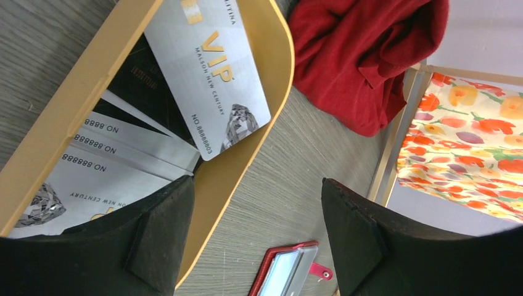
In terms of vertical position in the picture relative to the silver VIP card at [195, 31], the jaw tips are further down.
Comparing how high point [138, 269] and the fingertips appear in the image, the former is lower.
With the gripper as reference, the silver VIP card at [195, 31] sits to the left.
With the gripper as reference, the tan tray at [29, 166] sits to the left.
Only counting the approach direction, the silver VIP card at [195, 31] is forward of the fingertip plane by 4.8 centimeters.
